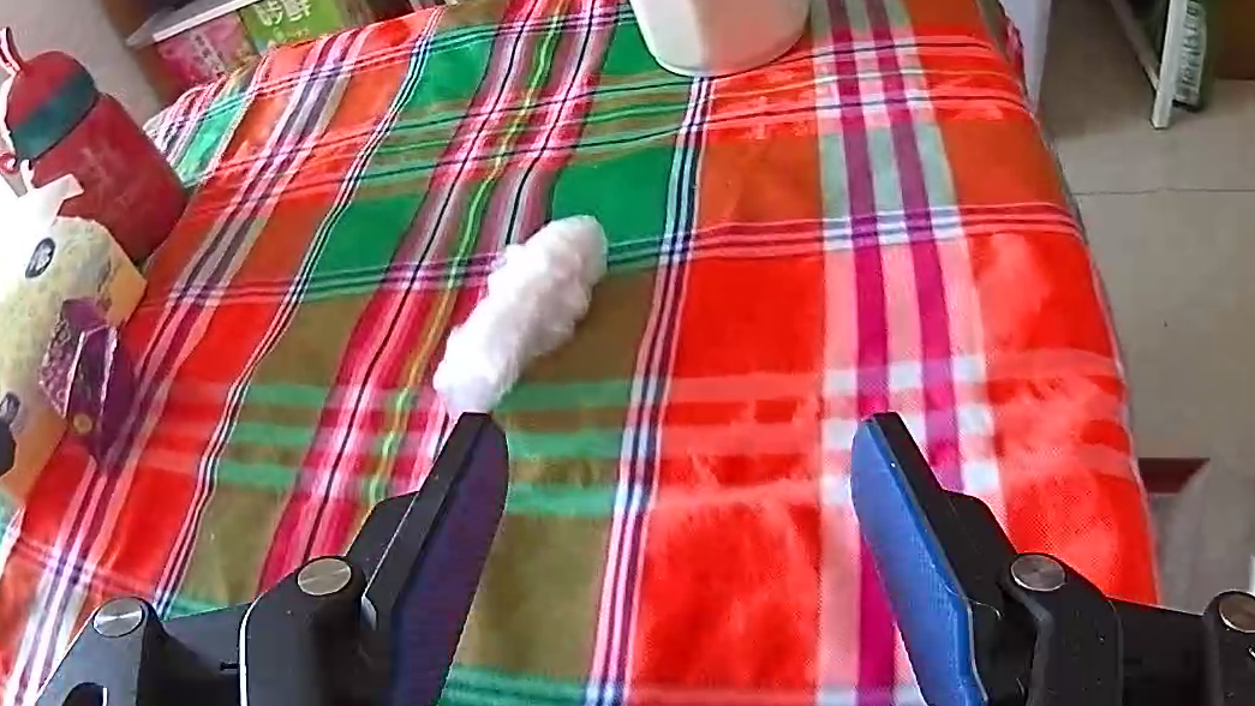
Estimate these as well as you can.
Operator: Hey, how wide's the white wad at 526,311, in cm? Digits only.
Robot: 2.8
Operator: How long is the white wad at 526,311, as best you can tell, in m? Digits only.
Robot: 0.068
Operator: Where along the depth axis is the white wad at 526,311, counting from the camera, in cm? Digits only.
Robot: 20.1
